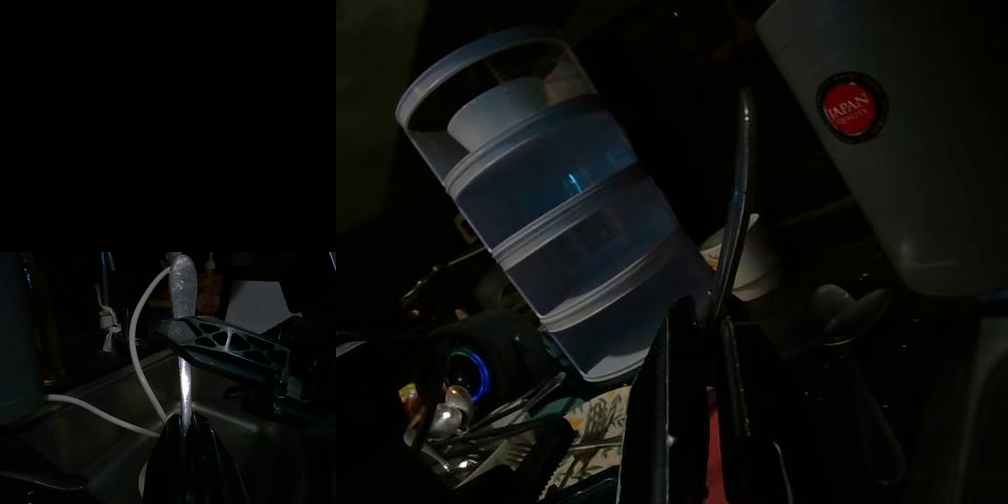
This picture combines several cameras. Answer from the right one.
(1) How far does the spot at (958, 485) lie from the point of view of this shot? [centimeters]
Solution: 21.5
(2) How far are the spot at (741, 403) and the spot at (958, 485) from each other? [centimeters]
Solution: 22.0
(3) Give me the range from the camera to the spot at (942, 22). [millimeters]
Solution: 241
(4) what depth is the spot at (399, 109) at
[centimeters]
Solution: 50.1
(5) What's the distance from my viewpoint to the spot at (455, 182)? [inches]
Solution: 19.8
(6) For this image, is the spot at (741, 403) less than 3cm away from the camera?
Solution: No.
